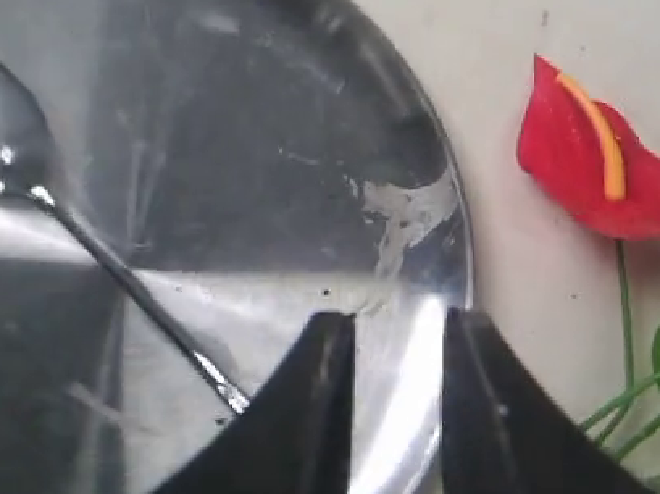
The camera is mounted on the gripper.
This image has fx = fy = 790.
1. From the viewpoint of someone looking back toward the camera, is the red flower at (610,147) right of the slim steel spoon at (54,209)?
No
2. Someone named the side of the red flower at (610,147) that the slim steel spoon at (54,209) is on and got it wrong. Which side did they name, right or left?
Right
